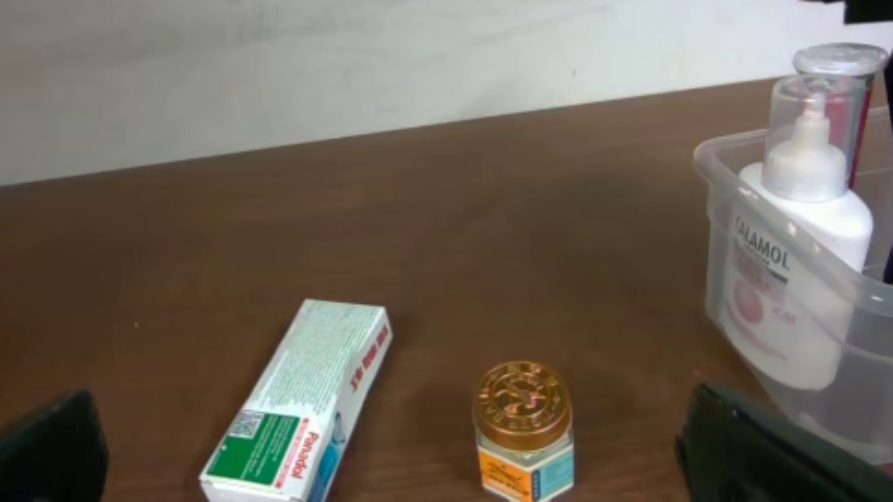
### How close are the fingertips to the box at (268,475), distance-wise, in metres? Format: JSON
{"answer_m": 0.190}

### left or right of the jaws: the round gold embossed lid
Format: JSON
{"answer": "right"}

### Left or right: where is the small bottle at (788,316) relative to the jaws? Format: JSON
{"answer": "right"}

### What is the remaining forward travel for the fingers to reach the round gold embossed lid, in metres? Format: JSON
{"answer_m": 0.112}

